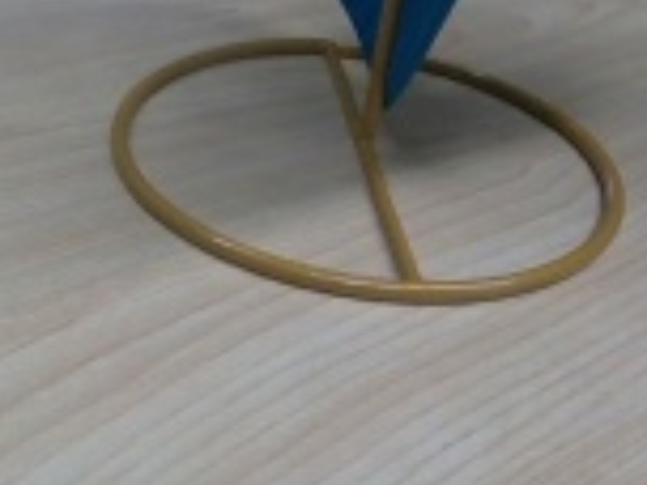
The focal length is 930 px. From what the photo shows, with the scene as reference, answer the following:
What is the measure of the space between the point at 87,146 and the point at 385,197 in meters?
0.093

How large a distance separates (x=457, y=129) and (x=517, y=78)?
5.8 centimetres

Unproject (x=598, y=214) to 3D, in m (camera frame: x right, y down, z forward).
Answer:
(0.082, -0.008, 0.290)

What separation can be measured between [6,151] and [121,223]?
52mm

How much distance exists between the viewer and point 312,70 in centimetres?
35.3

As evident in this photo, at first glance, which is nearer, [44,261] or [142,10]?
[44,261]

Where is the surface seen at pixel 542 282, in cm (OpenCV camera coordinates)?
(5.7, 1.1, 25.2)

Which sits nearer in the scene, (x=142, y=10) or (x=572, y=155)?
(x=572, y=155)

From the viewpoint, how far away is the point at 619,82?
0.381 metres

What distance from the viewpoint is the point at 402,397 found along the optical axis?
209 mm

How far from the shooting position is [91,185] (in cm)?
26.4

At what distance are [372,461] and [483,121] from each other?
17.3cm

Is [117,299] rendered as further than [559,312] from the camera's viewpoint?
No

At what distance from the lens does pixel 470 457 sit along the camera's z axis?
0.197m

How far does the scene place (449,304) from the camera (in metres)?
0.241

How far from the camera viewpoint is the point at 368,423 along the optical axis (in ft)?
0.659

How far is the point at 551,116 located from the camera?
33.7cm

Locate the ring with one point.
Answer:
[380, 185]
